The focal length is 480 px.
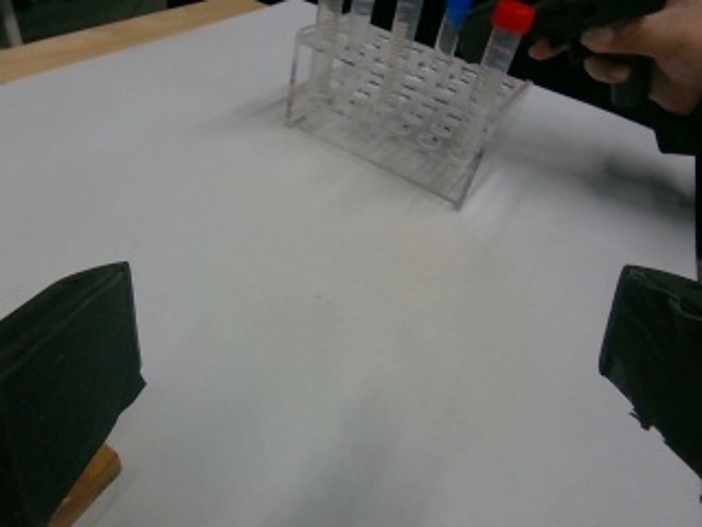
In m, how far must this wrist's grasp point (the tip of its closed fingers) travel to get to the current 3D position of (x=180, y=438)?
0.120

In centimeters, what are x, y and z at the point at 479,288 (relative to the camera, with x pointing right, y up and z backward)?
(7.6, -1.5, -28.7)

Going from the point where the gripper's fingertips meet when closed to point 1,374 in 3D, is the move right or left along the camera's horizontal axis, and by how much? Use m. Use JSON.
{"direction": "left", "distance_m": 0.044}

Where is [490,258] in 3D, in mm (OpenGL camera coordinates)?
(89, 3, -310)

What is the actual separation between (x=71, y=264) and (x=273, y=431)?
13.8 centimetres

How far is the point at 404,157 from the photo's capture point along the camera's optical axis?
13.72 inches

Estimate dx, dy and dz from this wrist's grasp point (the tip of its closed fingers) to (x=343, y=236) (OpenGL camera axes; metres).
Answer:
(-0.008, 0.025, -0.183)

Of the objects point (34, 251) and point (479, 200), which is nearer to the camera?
point (34, 251)

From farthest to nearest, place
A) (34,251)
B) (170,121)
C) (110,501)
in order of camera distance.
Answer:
(170,121) → (34,251) → (110,501)

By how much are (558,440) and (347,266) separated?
0.137 m

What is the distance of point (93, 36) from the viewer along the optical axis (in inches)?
18.87

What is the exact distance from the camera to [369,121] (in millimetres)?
350

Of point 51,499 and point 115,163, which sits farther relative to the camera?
point 115,163

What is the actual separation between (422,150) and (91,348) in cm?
29.9

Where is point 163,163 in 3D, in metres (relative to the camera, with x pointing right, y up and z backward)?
(-0.127, 0.067, -0.315)

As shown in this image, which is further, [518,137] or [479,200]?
[518,137]

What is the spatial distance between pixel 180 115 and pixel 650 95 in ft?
1.197

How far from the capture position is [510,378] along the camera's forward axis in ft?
0.797

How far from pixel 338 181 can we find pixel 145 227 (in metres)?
0.136

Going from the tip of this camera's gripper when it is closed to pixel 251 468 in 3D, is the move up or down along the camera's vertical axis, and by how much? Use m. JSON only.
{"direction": "down", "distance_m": 0.073}

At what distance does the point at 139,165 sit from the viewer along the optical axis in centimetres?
30.8

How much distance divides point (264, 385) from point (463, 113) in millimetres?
211

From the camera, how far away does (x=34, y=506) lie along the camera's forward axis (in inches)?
2.29

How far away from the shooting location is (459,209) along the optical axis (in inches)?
13.41

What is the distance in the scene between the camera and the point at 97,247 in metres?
0.250

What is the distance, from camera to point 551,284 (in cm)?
30.4

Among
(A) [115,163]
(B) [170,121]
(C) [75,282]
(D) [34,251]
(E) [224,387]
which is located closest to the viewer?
(C) [75,282]
